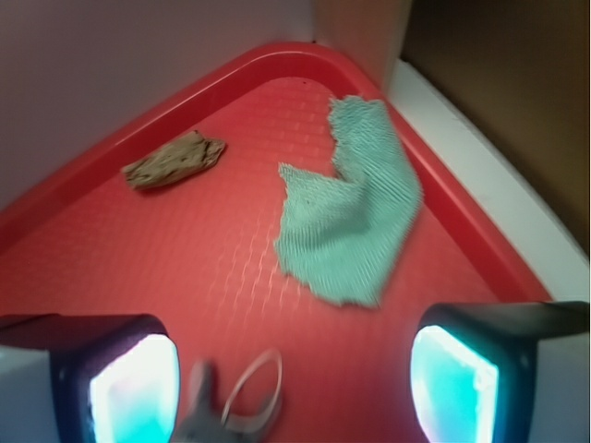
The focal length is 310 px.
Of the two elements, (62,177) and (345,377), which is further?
(62,177)

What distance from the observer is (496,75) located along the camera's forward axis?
15.7 centimetres

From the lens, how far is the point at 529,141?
0.526 ft

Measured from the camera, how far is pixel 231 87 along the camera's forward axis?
209 millimetres

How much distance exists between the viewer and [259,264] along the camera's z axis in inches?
7.06

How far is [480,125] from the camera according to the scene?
185 millimetres

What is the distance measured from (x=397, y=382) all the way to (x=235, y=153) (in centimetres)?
16.5

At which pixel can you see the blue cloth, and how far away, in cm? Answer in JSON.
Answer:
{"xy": [355, 204], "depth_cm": 16.0}

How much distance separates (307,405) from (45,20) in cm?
24.6

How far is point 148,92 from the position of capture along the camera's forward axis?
0.201 meters

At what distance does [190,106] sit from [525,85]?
199mm

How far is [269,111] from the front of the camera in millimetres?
208

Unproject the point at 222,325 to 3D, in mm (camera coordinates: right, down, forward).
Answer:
(-33, 57, 172)

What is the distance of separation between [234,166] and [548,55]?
17.7cm

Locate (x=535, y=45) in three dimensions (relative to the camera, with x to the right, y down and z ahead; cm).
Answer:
(12.1, -8.6, 12.9)

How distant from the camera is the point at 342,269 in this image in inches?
6.50

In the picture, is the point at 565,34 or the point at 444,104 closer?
the point at 565,34
